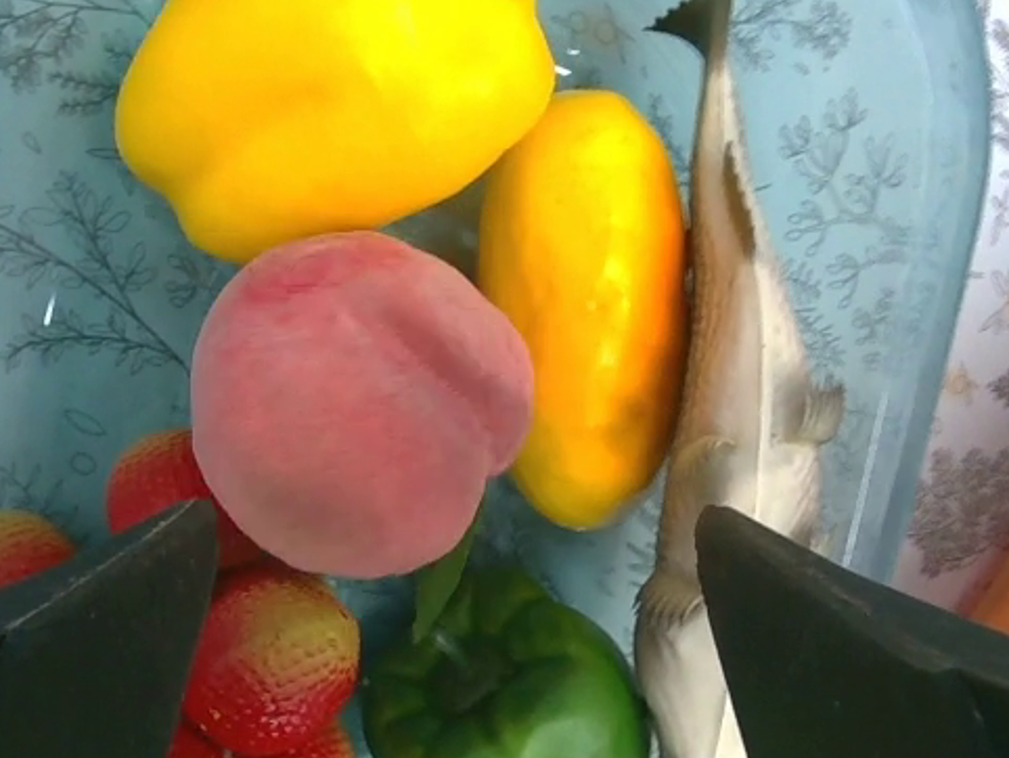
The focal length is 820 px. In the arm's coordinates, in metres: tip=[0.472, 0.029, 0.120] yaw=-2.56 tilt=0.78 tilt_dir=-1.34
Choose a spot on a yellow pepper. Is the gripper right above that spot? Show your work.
Yellow pepper: at (338, 70)
Spot straight below the gripper: (444, 514)
Offset right in the image ≈ -0.016 m
Offset up in the image ≈ 0.082 m
Image right, in the arm's axes = (cos(yaw), sin(yaw)) = (cos(-2.56), sin(-2.56)) = (-0.836, -0.549)
Image up, in the arm's axes = (-sin(yaw), cos(yaw)) = (0.549, -0.836)
Move = offset right × image right + offset up × image up = -0.016 × (-0.836, -0.549) + 0.082 × (0.549, -0.836) = (0.058, -0.060) m
Target = tip + move = (0.472, 0.029) + (0.058, -0.060) = (0.530, -0.031) m
Distance to move = √(0.058² + (-0.060)²) = 0.083 m
Lined up (within 0.02 m)? 0.083 ≥ 0.02, so no
